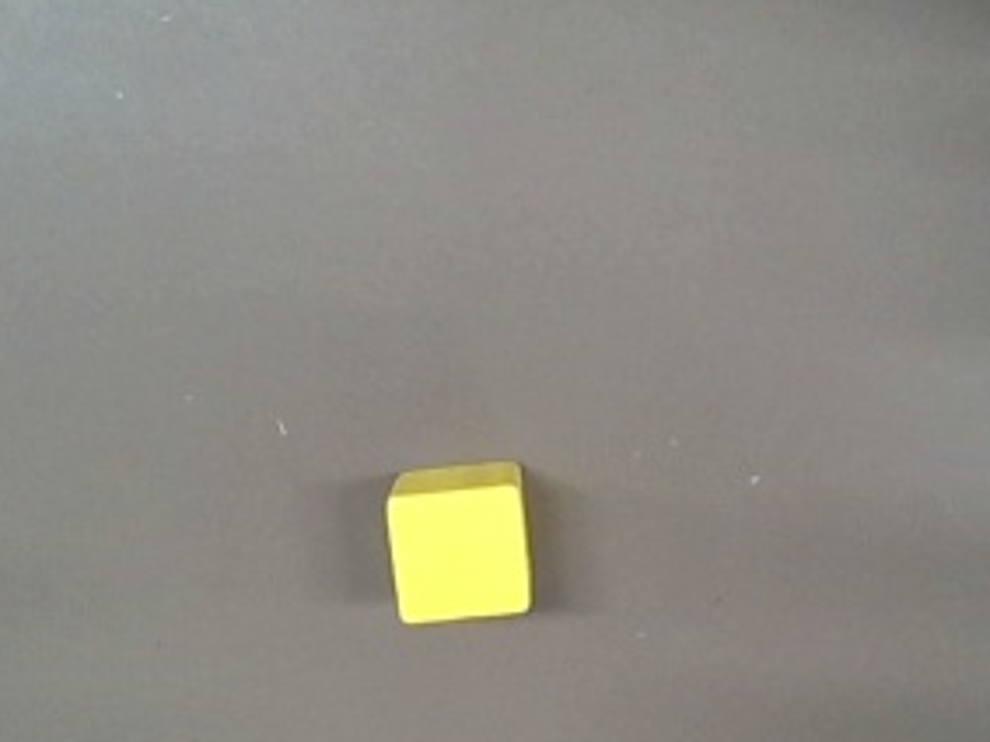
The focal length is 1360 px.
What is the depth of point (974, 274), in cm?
53.0
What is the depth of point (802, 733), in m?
0.570
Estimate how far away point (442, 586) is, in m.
0.508
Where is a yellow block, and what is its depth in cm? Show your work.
Location: (456, 519)
Edges: (452, 466), (465, 616)
Span in pixels = sqrt((465 - 452)^2 + (616 - 466)^2) = 151 px
True span ≈ 5.7 cm
Distance from the camera = focal length * true span / span in pixels = 1360 * 5.7 / 151 = 51.3 cm
